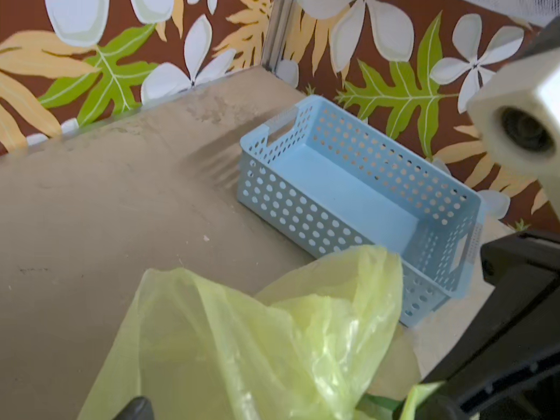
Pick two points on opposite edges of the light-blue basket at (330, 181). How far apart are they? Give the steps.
Real size ≈ 29.9 cm
Opposite edges: (262, 125), (470, 280)
Size in the image = √((470 − 262)² + (280 − 125)²) = 259 px
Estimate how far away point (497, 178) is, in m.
0.681
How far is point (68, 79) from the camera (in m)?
0.467
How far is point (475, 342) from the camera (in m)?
0.130
